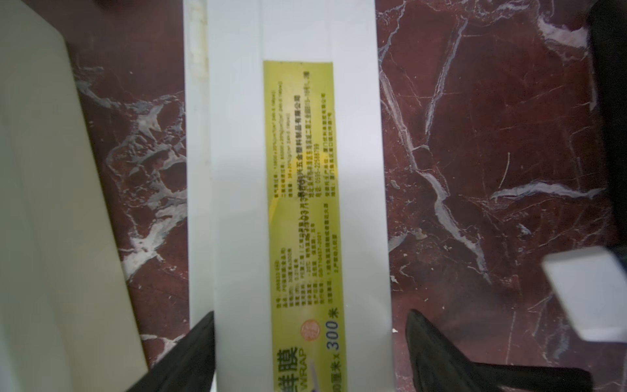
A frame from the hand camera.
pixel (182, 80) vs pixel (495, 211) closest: Pixel (182, 80).
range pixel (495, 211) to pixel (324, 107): 21 centimetres.
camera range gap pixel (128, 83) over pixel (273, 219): 8 centimetres.
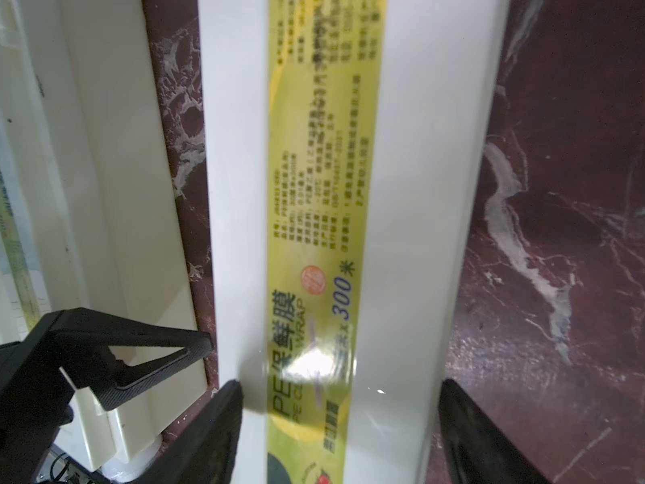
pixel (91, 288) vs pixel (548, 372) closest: Pixel (548, 372).
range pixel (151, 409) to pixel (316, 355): 23 centimetres.
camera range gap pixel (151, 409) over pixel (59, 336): 7 centimetres.
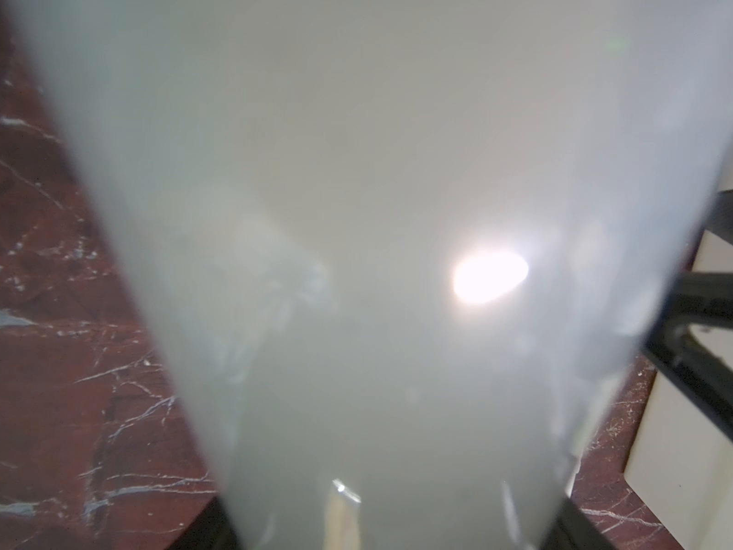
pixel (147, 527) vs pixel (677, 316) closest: Pixel (677, 316).
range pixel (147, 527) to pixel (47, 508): 5 centimetres.
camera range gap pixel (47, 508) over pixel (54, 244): 4 centimetres.
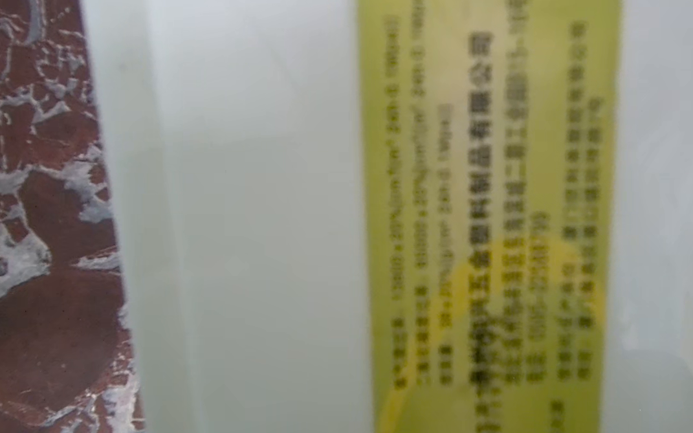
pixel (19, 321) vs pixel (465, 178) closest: Pixel (465, 178).
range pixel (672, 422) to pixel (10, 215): 20 centimetres.
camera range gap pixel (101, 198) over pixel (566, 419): 11 centimetres.
